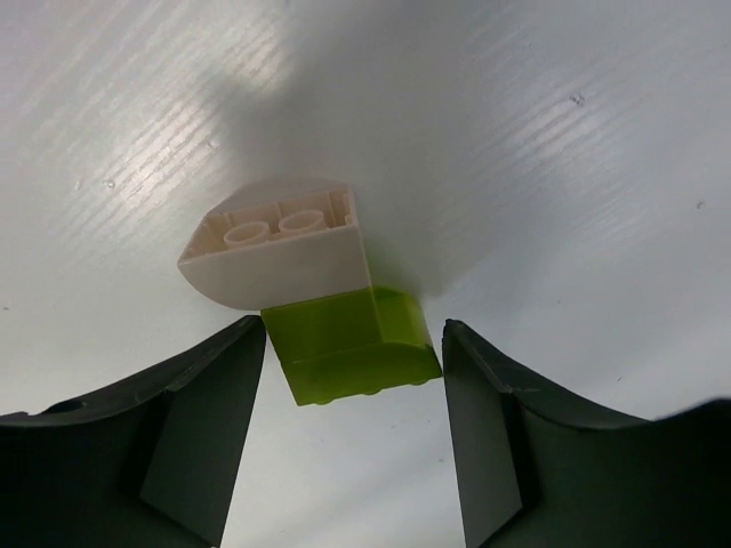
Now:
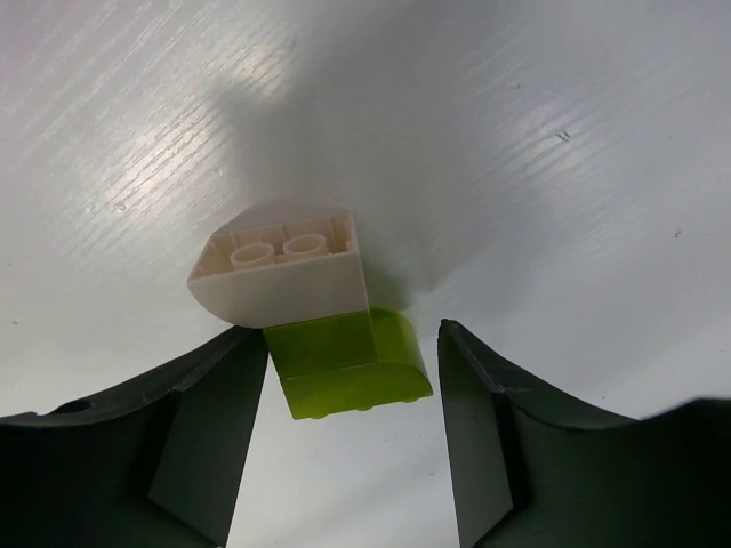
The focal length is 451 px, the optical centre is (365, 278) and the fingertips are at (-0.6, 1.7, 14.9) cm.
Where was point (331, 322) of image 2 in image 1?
[332, 301]
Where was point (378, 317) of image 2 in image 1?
[382, 296]
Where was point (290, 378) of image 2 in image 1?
[292, 362]
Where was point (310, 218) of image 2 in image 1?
[307, 194]
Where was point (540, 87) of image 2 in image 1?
[553, 45]
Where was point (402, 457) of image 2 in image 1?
[410, 443]
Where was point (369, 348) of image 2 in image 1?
[373, 329]
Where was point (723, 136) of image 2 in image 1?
out of view
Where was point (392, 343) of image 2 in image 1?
[397, 322]
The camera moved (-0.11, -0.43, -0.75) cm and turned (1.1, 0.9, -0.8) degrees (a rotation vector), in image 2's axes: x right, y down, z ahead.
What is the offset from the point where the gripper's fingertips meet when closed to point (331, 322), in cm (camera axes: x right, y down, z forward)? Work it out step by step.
Match in image 1: (332, 301)
Lens distortion: small
With the camera's turn undone = (332, 301) rotated by (-1.1, -0.9, 0.8) degrees = (324, 309)
Disparity in y = 309 - 322 = -13 px
Pixels from centre = 309 - 278 = 31 px
Depth = (focal length * move down - pixels from centre * move ahead) / disparity = (451 * (-0.43) - 31 * (-0.75)) / (-13) = (-193.93 - (-23.25)) / (-13) = -170.68 / (-13) = 13.1 cm
Right of the camera = (x - centre x) * depth / focal length = (331 - 365) * 13.1 / 451 = -1.0 cm
Down from the camera = (y - centre y) * depth / focal length = (322 - 278) * 13.1 / 451 = 1.3 cm
Offset = (right, down, depth) - fingertips = (-1.0, 1.3, 13.1) - (-0.6, 1.7, 14.9) = (-0.4, -0.4, -1.8) cm
Would the fingertips close on that exact spot? maybe
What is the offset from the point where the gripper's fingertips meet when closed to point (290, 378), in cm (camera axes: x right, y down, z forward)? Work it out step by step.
Match in image 1: (292, 362)
Lens distortion: small
With the camera's turn undone = (292, 362) rotated by (-1.1, -0.9, 0.8) degrees = (283, 370)
Disparity in y = 370 - 378 = -8 px, too small to triangulate
Estimated depth ~ 13.6 cm
Right of the camera = (x - centre x) * depth / focal length = (290 - 365) * 13.6 / 451 = -2.3 cm
Down from the camera = (y - centre y) * depth / focal length = (378 - 278) * 13.6 / 451 = 3.0 cm
Offset = (right, down, depth) - fingertips = (-2.3, 3.0, 13.6) - (-0.6, 1.7, 14.9) = (-1.7, 1.3, -1.3) cm
Would the fingertips close on that exact spot? yes
